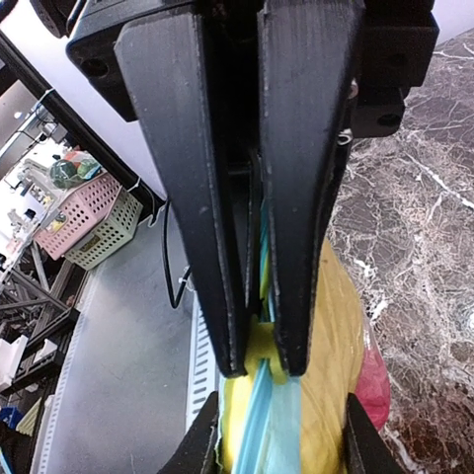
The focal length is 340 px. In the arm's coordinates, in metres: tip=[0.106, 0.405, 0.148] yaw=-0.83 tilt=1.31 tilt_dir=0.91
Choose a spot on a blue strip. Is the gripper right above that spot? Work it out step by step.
Blue strip: pixel (273, 426)
Where the gripper would land: (402, 456)
Offset right in the picture ≈ 0.014 m (measured in the arm's xy plane; from this camera angle, the point appears left of the landing spot)
Offset up in the picture ≈ -0.014 m (measured in the arm's xy plane; from this camera angle, the point appears above the landing spot)
Picture right, in the arm's axes = (cos(yaw), sin(yaw)) = (cos(-0.83), sin(-0.83)) = (0.675, -0.738)
Picture up, in the arm's axes = (-sin(yaw), cos(yaw)) = (0.738, 0.675)
Move = offset right × picture right + offset up × picture up = 0.014 × (0.675, -0.738) + (-0.014) × (0.738, 0.675) = (-0.001, -0.020) m
New position = tip + move = (0.106, 0.405) + (-0.001, -0.020) = (0.105, 0.385) m
Distance to move = √((-0.001)² + (-0.020)²) = 0.02002 m
Lined up (within 0.02 m)? 0.02002 ≥ 0.02, so no
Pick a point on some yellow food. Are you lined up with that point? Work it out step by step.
Yellow food: pixel (321, 356)
Where the gripper would land: (402, 456)
Offset right in the picture ≈ 0.021 m (measured in the arm's xy plane; from this camera angle, the point appears left of the landing spot)
Offset up in the picture ≈ 0.005 m
Picture right, in the arm's axes = (cos(yaw), sin(yaw)) = (cos(-0.83), sin(-0.83)) = (0.675, -0.738)
Picture up, in the arm's axes = (-sin(yaw), cos(yaw)) = (0.738, 0.675)
Move = offset right × picture right + offset up × picture up = 0.021 × (0.675, -0.738) + 0.005 × (0.738, 0.675) = (0.018, -0.012) m
New position = tip + move = (0.106, 0.405) + (0.018, -0.012) = (0.124, 0.393) m
Distance to move = √(0.018² + (-0.012)²) = 0.022 m
Lined up (within 0.02 m)? 0.022 ≥ 0.02, so no
